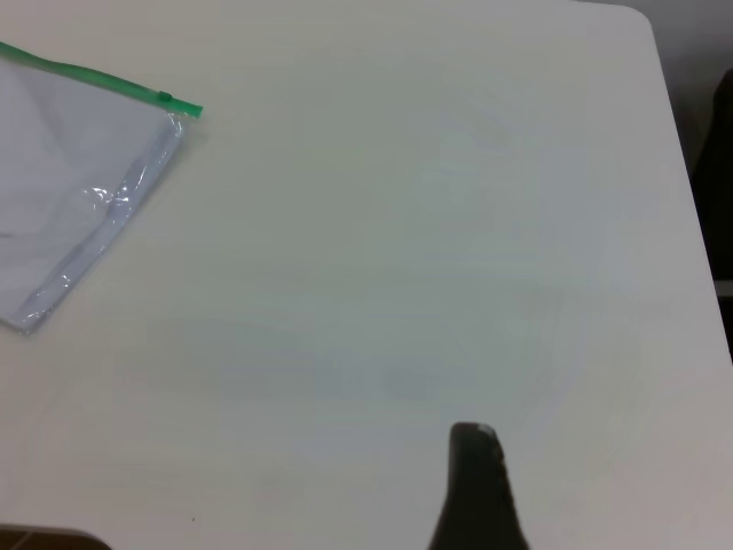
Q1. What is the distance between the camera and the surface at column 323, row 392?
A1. 49.3 cm

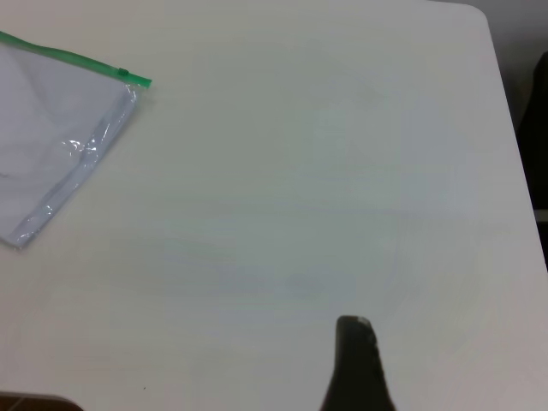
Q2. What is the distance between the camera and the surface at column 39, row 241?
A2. 51.4 cm

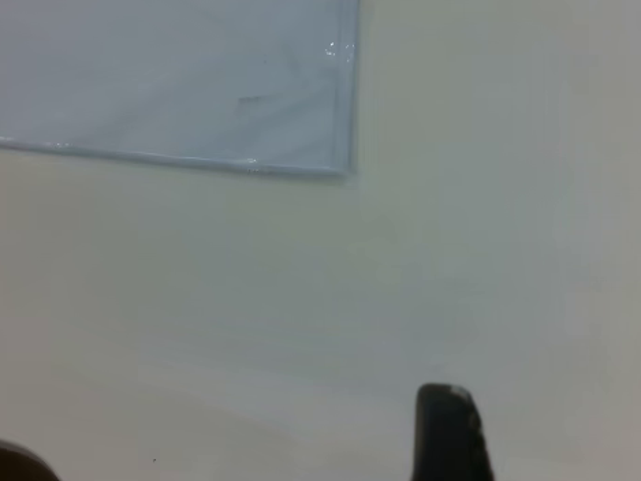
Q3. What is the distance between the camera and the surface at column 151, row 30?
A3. 60.8 cm

